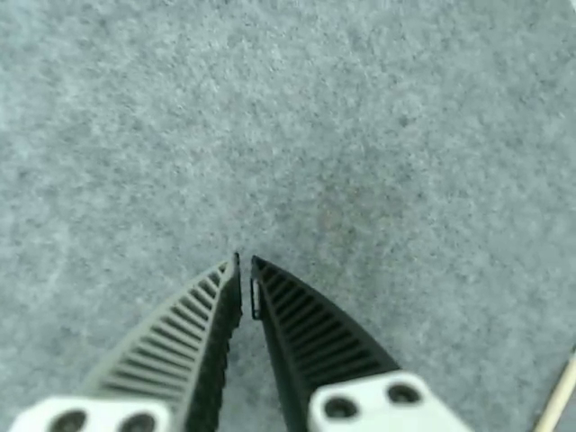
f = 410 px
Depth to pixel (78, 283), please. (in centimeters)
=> 12.2cm.
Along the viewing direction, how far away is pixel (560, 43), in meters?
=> 0.201m.
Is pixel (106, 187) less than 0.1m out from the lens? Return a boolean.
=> False
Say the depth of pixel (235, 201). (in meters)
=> 0.140m.
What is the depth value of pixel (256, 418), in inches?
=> 5.4in.
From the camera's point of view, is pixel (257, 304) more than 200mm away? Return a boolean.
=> False
